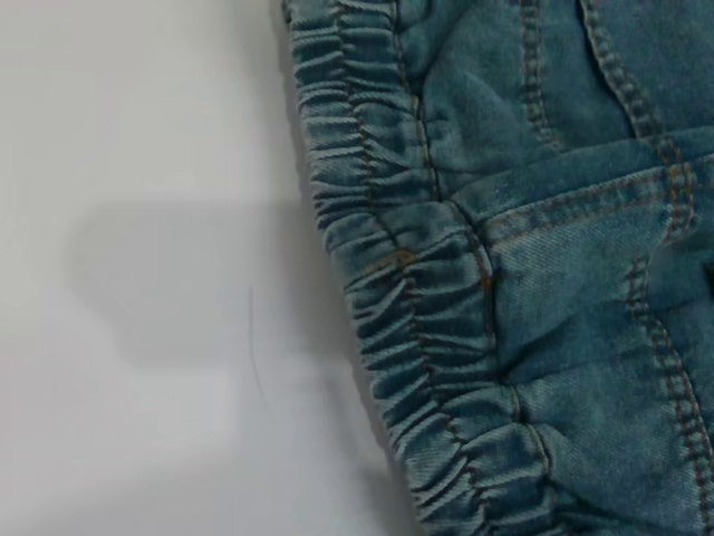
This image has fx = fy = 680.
Is the point at (519, 179) nearer to the point the photo was taken from than the point at (604, 112)?
a. No
b. Yes
b.
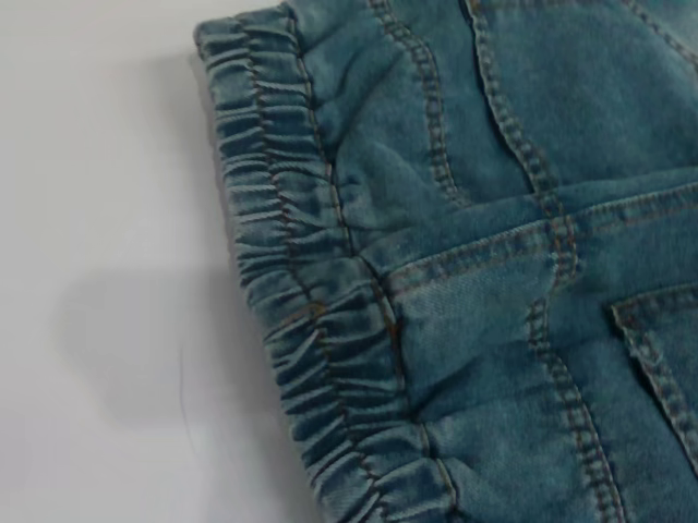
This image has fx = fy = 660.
Is the point at (480, 26) nearer to the point the photo was taken from than the point at (688, 488)?
a. Yes
b. No
b.
